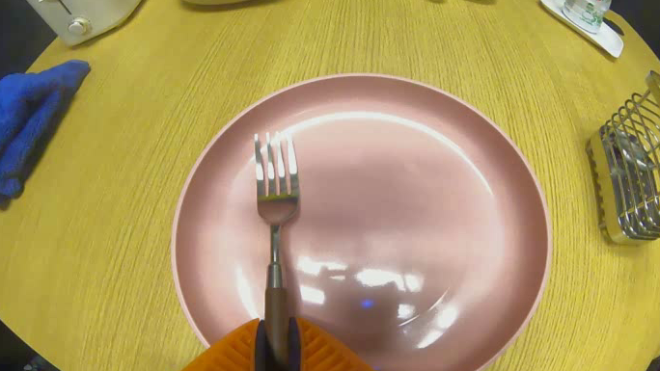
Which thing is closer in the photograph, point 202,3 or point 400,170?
point 400,170

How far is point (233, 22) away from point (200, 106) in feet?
0.45

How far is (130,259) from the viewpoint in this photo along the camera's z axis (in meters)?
0.17

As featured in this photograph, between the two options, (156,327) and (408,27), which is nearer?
(156,327)

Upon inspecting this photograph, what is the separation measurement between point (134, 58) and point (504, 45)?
391mm

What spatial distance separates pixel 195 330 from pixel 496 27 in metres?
0.40

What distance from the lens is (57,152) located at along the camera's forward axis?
0.699ft

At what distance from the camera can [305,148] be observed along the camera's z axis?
0.621 ft

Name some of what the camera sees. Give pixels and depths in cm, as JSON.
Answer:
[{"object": "fork", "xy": [275, 192], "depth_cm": 17.5}]

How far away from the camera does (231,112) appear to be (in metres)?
0.22

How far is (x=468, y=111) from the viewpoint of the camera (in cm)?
17.7

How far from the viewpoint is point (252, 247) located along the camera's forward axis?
164 millimetres

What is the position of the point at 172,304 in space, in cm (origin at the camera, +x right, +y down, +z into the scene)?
(-9.3, 8.4, 15.7)

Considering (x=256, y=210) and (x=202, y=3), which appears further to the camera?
(x=202, y=3)

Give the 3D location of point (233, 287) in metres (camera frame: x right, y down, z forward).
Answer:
(-0.050, 0.063, 0.151)

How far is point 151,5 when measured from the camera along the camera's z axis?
1.053ft

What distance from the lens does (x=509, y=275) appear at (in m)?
0.15

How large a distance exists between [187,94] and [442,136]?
20.0 centimetres
